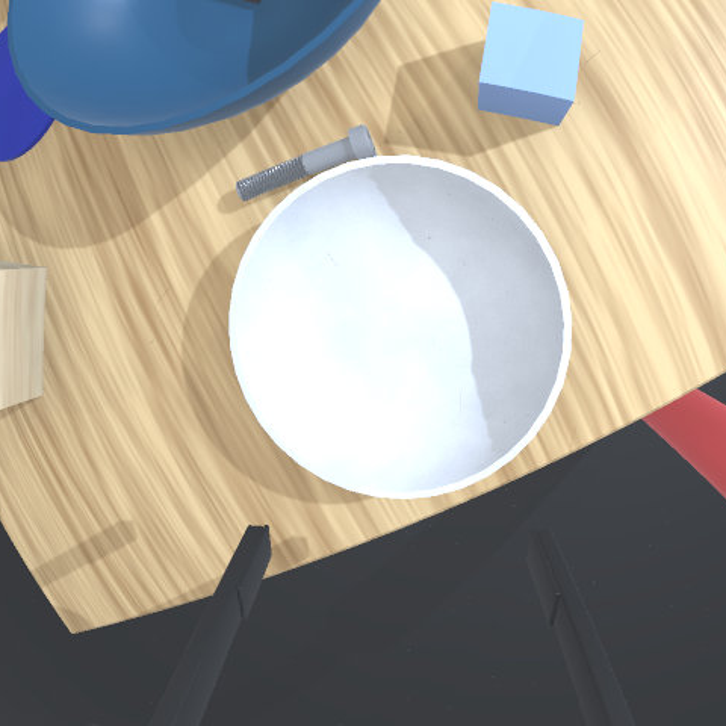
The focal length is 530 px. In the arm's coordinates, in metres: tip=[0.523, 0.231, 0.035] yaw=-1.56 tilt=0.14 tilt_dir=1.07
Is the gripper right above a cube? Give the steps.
Cube: pixel (530, 64)
Where the gripper would land: (420, 463)
Offset right in the image ≈ 0.040 m
Offset up in the image ≈ 0.154 m
Image right, in the arm's axes = (cos(yaw), sin(yaw)) = (cos(-1.56), sin(-1.56)) = (0.011, -1.000)
Image up, in the arm's axes = (-sin(yaw), cos(yaw)) = (1.000, 0.011)
Move = offset right × image right + offset up × image up = 0.040 × (0.011, -1.000) + 0.154 × (1.000, 0.011) = (0.154, -0.038) m
New position = tip + move = (0.523, 0.231) + (0.154, -0.038) = (0.677, 0.193) m
Distance to move = √(0.154² + (-0.038)²) = 0.159 m
Lined up (within 0.02 m)? 0.159 ≥ 0.02, so no
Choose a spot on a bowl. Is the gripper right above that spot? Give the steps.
Bowl: pixel (400, 327)
Where the gripper would land: (420, 463)
Offset right in the image ≈ -0.011 m
Offset up in the image ≈ 0.053 m
Image right, in the arm's axes = (cos(yaw), sin(yaw)) = (cos(-1.56), sin(-1.56)) = (0.011, -1.000)
Image up, in the arm's axes = (-sin(yaw), cos(yaw)) = (1.000, 0.011)
Move = offset right × image right + offset up × image up = -0.011 × (0.011, -1.000) + 0.053 × (1.000, 0.011) = (0.053, 0.012) m
New position = tip + move = (0.523, 0.231) + (0.053, 0.012) = (0.576, 0.243) m
Distance to move = √(0.053² + 0.012²) = 0.054 m
Lined up (within 0.02 m)? 0.054 ≥ 0.02, so no
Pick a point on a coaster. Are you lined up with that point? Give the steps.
Coaster: pixel (2, 108)
Where the gripper would land: (420, 463)
Offset right in the image ≈ -0.251 m
Offset up in the image ≈ 0.186 m
Image right, in the arm's axes = (cos(yaw), sin(yaw)) = (cos(-1.56), sin(-1.56)) = (0.011, -1.000)
Image up, in the arm's axes = (-sin(yaw), cos(yaw)) = (1.000, 0.011)
Move = offset right × image right + offset up × image up = -0.251 × (0.011, -1.000) + 0.186 × (1.000, 0.011) = (0.183, 0.253) m
New position = tip + move = (0.523, 0.231) + (0.183, 0.253) = (0.706, 0.484) m
Distance to move = √(0.183² + 0.253²) = 0.312 m
Lined up (within 0.02 m)? 0.312 ≥ 0.02, so no
